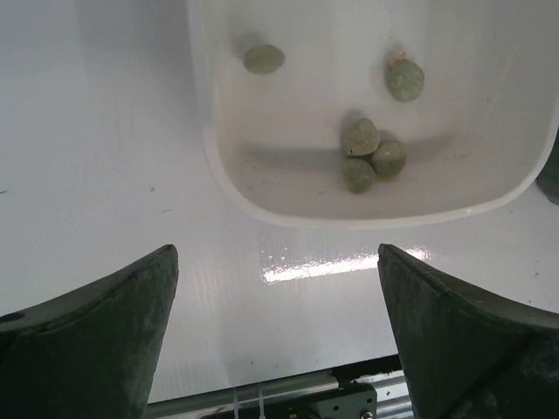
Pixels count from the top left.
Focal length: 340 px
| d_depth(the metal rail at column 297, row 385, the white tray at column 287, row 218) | 135 millimeters |
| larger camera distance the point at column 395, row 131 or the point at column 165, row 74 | the point at column 395, row 131 |
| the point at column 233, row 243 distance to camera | 310 millimeters |
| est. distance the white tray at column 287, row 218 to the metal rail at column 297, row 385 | 229 millimeters |
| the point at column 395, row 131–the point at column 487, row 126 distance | 85 millimeters |
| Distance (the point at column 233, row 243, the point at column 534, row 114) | 275 millimeters |
